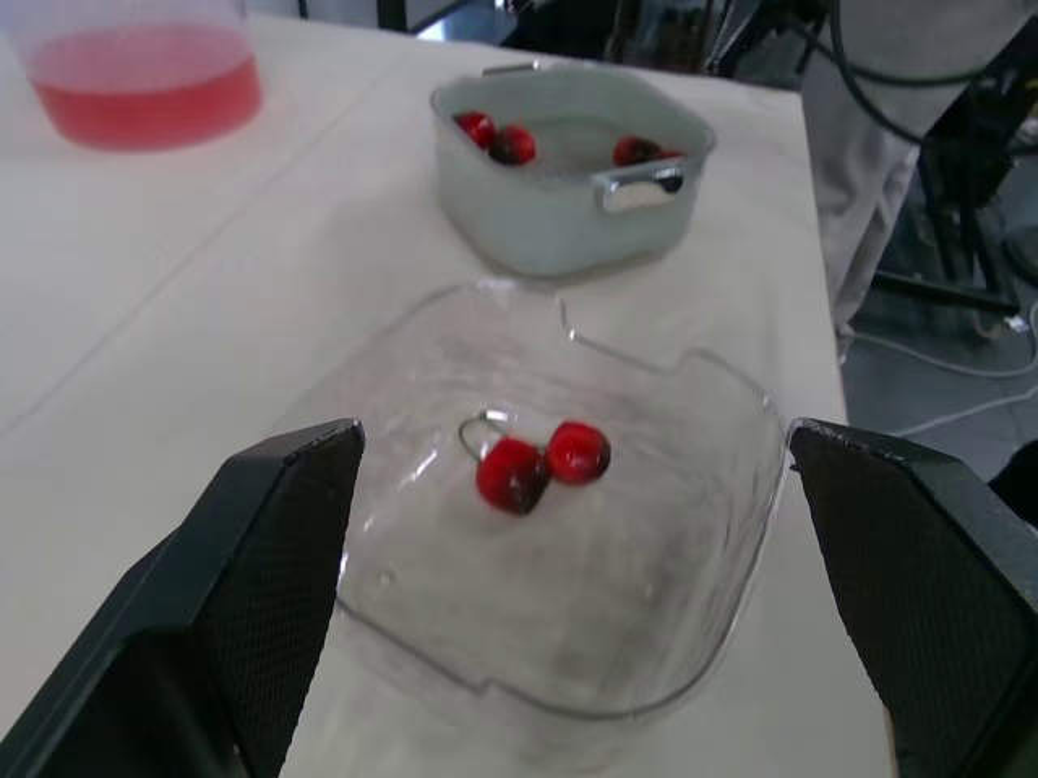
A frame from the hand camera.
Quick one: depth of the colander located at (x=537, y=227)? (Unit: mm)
355 mm.
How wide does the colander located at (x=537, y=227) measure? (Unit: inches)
6.5 in.
